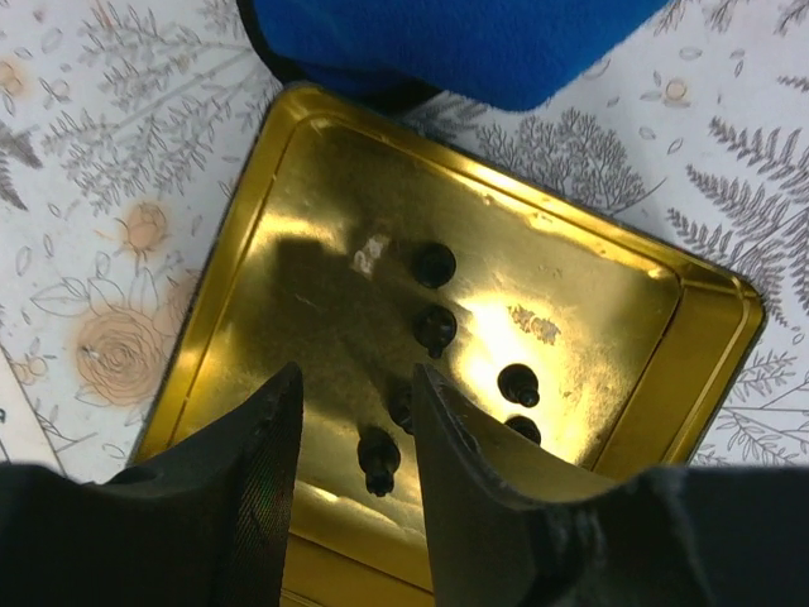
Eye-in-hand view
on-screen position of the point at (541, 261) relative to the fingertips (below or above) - Above
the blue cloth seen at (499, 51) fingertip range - 91 mm
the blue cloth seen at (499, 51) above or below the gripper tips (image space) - Above
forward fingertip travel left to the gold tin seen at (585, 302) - 62 mm
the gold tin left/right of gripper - Right
